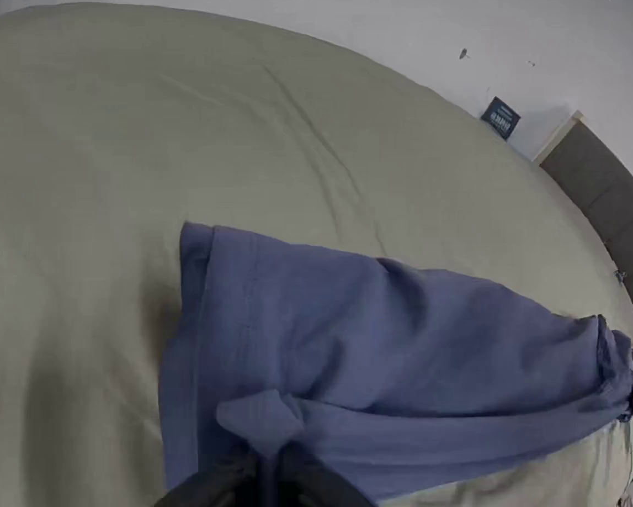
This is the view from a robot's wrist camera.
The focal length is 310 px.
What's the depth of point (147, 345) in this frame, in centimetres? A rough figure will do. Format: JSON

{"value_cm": 12}

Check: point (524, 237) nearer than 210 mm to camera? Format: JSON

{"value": false}

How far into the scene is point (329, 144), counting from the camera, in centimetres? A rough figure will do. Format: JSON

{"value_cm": 30}

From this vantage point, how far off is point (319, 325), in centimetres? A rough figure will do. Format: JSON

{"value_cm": 13}

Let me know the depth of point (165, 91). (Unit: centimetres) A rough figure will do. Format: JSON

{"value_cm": 26}

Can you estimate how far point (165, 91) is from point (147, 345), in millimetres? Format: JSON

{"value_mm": 258}

